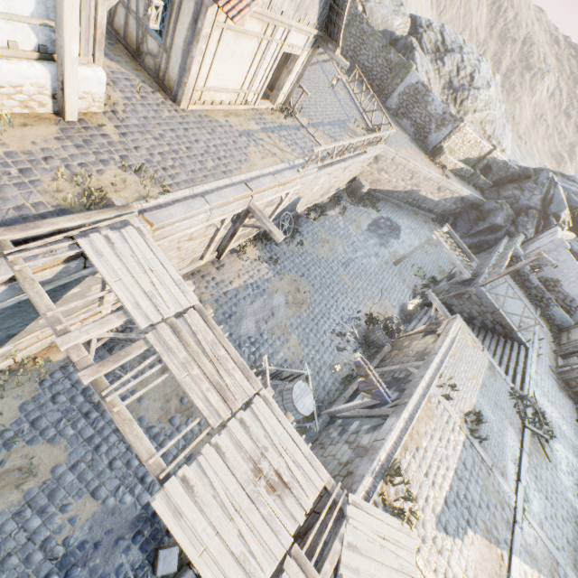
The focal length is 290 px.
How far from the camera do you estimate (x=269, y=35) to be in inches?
365

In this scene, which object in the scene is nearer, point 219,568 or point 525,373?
point 219,568

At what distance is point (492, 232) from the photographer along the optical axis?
2564cm

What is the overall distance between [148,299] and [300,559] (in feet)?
16.3

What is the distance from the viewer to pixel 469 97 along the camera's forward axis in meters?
27.8

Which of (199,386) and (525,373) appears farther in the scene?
(525,373)

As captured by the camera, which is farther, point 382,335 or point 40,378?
point 382,335

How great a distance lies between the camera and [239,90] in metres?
10.3

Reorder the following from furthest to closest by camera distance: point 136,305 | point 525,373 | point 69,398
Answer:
point 525,373
point 69,398
point 136,305

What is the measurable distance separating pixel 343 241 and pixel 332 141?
5.25m

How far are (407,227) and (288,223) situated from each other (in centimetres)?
1270

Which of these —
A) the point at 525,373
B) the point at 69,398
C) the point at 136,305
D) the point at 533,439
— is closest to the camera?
the point at 136,305

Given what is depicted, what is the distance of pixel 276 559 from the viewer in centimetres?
440

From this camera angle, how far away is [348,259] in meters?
16.0

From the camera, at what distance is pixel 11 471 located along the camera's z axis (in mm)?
5750

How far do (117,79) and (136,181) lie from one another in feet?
12.8

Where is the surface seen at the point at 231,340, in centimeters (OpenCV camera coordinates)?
(-194, 175, 976)

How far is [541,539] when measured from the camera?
26.8ft

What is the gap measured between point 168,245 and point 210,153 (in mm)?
3321

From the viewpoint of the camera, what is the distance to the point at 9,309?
5090mm

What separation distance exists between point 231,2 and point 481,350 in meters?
14.2

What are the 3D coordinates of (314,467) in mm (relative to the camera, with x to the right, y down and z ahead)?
(479, 3322, 5383)

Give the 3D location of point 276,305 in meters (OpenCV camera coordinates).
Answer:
(-0.49, 0.67, 11.59)
